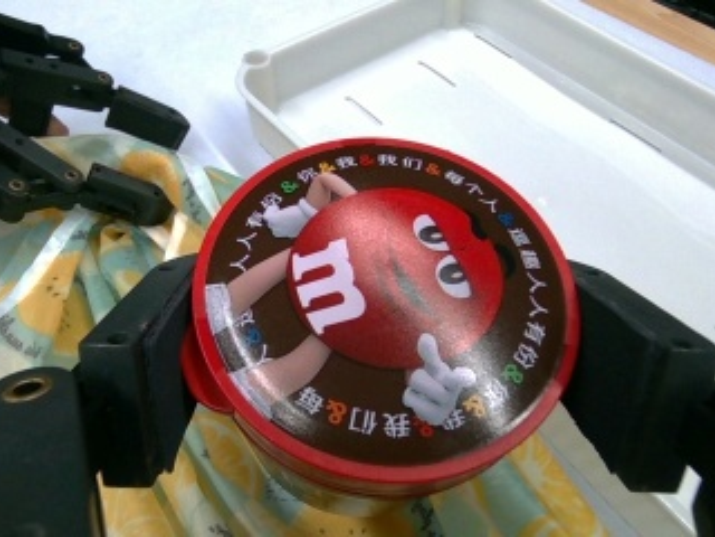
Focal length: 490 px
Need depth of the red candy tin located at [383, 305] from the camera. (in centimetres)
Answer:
9 centimetres.
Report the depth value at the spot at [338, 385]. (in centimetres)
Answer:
8 centimetres.
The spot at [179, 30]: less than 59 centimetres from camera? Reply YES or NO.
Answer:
YES.
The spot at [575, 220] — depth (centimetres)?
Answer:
26 centimetres.
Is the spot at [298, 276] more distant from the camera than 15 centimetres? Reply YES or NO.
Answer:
NO.
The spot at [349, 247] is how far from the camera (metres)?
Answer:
0.09 metres.
